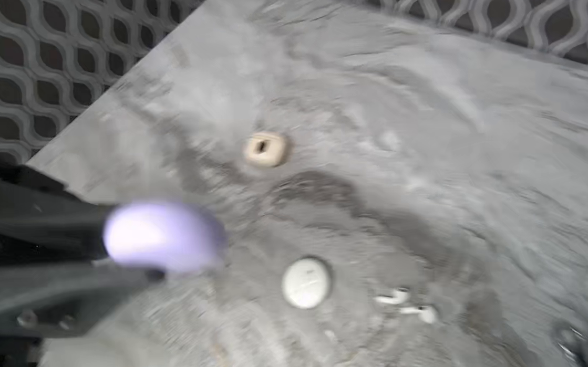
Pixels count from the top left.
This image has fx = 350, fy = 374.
d_depth(pixel column 394, row 78, pixel column 351, row 313) (cm): 16
the white round case located at column 307, row 282 distance from lens (cm): 37
pixel column 351, row 313 distance from the white round case located at column 307, row 282 (cm): 6
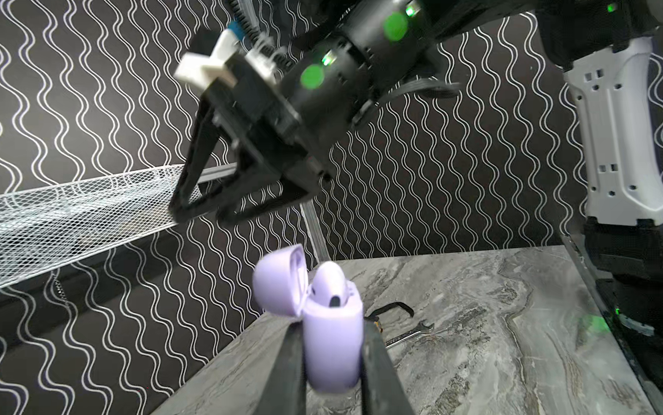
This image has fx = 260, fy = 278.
d_depth(pixel column 462, row 392, the open lilac charging case located at column 334, row 355) (cm): 27
pixel column 145, row 369 distance from lens (cm): 55
the open lilac charging case located at column 334, row 355 distance from pixel column 164, row 36 (cm): 89
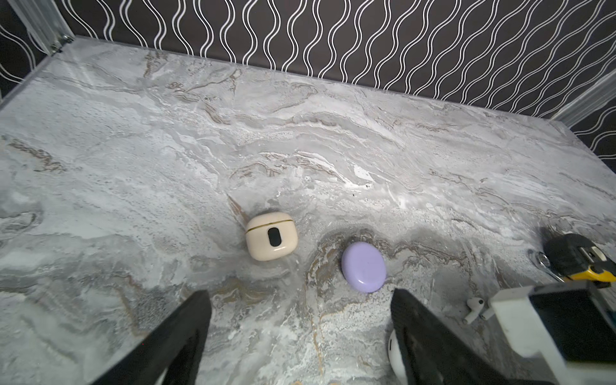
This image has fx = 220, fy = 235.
d_depth(pixel column 241, row 14, the lilac case located at column 363, row 266) (cm): 16
the white earbud located at column 475, row 305 distance from lens (cm): 24
the white earbud located at column 475, row 305 distance from the cream case located at column 271, row 236 (cm): 24
